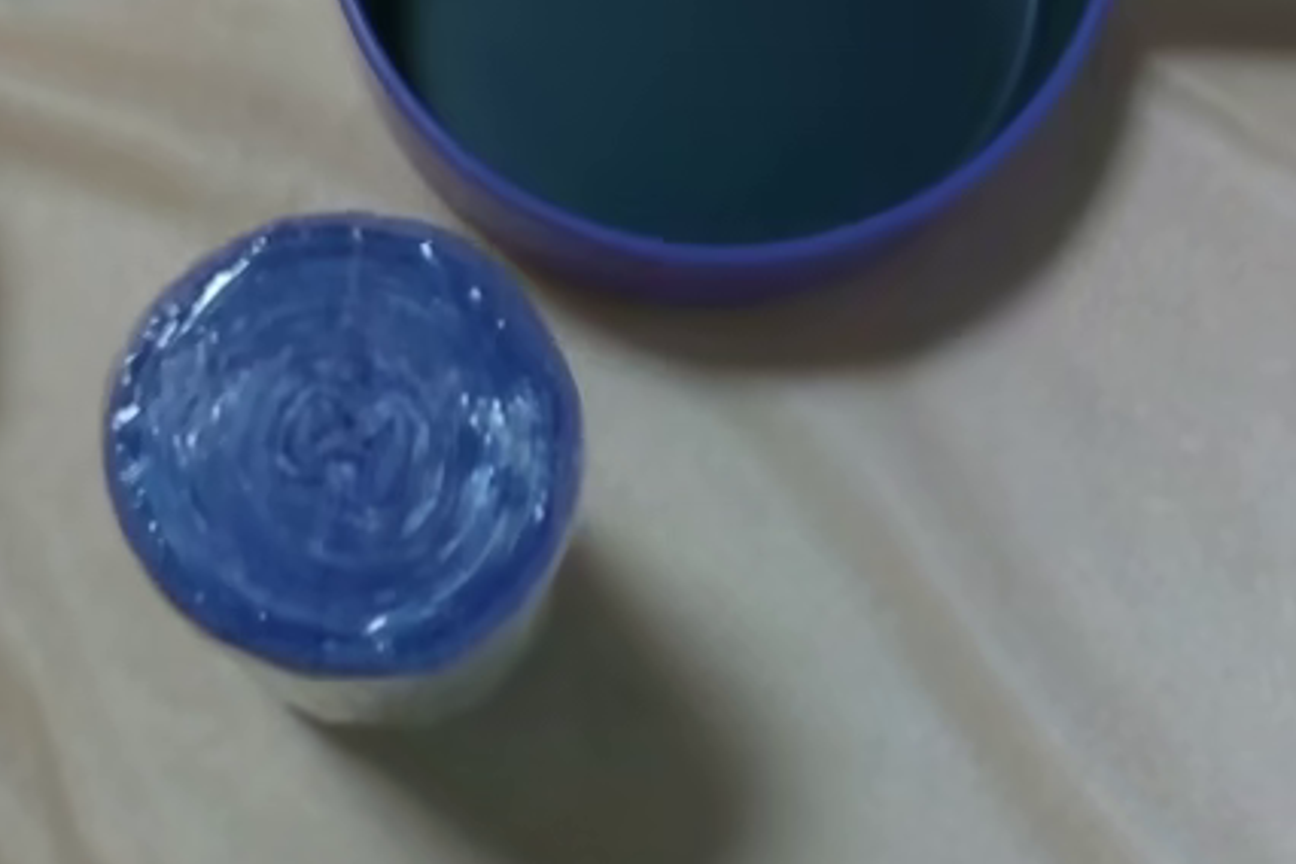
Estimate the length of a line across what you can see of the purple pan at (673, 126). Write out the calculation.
Real size ≈ 11.1 cm
Edges: (393, 127), (1035, 127)
Size in the image = 1035 - 393 = 642 px
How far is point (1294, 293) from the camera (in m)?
0.35
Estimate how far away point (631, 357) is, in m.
0.35
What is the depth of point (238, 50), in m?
0.36
